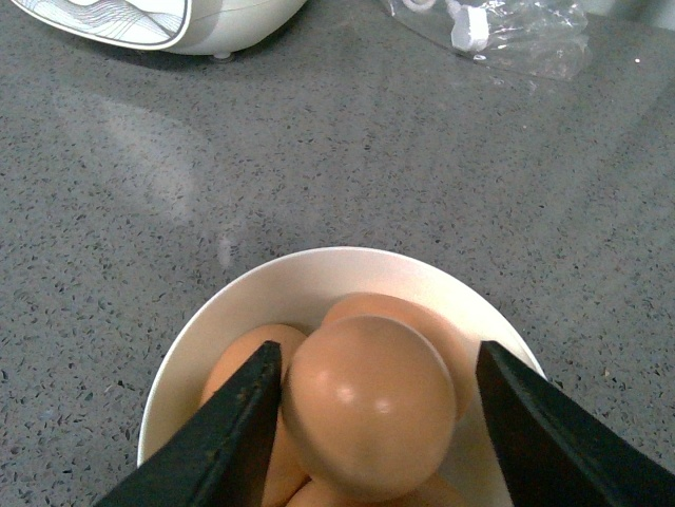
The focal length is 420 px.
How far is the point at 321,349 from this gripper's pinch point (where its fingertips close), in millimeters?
14

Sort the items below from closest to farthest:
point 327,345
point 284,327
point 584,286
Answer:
1. point 327,345
2. point 284,327
3. point 584,286

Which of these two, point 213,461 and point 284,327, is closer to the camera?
point 213,461

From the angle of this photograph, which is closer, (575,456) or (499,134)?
(575,456)

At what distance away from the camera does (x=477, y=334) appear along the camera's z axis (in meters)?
0.141

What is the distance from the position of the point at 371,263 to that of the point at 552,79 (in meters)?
0.286

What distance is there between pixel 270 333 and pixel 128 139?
0.597 feet

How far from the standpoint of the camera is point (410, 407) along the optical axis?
3.34 inches

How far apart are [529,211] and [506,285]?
0.059m

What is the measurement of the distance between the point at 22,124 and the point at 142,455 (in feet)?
0.789

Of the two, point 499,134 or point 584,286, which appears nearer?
point 584,286

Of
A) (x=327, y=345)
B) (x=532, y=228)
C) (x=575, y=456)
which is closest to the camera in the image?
(x=575, y=456)

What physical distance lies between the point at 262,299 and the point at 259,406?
6.2 centimetres

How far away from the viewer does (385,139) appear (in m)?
0.269

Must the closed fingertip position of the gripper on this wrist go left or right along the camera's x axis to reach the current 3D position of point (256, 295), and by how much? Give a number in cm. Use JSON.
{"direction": "left", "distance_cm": 3.5}

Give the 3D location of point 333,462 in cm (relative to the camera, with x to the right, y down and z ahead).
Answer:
(-0.1, 4.1, 8.4)

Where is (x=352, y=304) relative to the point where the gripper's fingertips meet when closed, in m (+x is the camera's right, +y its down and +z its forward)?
(-0.003, -0.007, 0.043)

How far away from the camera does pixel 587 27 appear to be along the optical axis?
0.401m

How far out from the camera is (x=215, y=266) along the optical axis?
0.199 m

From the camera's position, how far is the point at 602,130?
297mm

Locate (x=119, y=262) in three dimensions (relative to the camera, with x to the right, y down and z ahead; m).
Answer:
(-0.103, 0.002, 0.197)

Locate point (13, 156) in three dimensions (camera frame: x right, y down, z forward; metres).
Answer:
(-0.183, -0.057, 0.234)

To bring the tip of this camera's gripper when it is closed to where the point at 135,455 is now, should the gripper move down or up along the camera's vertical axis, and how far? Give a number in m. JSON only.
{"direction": "down", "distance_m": 0.048}

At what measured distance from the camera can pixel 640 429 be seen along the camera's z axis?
0.168 m

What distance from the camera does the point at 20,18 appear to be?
1.066 ft

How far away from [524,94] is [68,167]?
0.314m

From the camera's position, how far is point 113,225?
0.210 m
